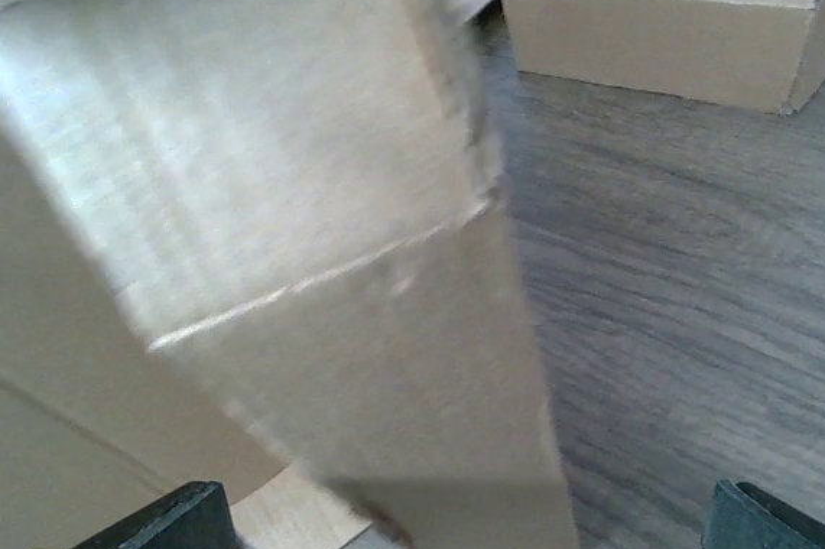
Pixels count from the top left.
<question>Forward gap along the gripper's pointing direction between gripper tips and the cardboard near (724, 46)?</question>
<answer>The forward offset of the cardboard near (724, 46) from the gripper's fingertips along the gripper's pointing direction is 10.3 inches.</answer>
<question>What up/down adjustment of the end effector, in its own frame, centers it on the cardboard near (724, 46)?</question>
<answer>The vertical component of the cardboard near (724, 46)'s offset from the gripper axis, in the wrist image, is 2.9 inches up.</answer>
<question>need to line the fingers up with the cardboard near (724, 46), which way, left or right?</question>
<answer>The side of the gripper that the cardboard near (724, 46) is on is the right.</answer>
